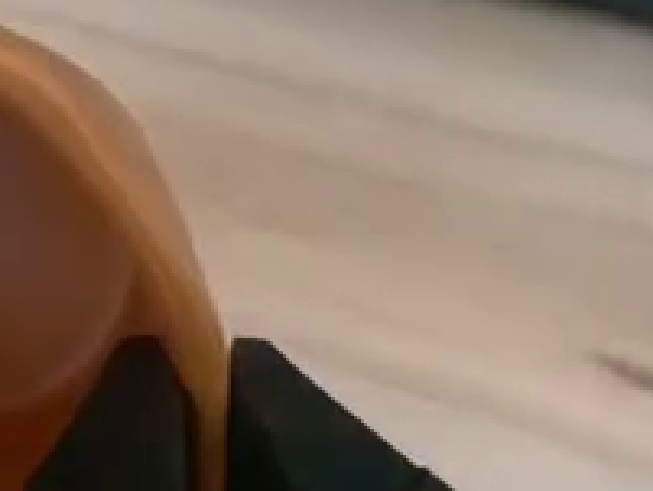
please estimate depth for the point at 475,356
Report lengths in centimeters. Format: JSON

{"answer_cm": 28.8}

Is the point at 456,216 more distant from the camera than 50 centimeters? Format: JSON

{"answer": false}

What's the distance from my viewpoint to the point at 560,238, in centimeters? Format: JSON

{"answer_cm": 28.8}

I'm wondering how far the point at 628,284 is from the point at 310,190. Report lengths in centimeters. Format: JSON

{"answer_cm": 8.4}

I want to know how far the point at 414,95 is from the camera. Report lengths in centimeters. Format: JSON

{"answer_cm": 28.9}

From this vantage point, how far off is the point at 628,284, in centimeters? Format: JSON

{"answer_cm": 28.7}

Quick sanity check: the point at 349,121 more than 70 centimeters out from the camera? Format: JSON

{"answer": false}

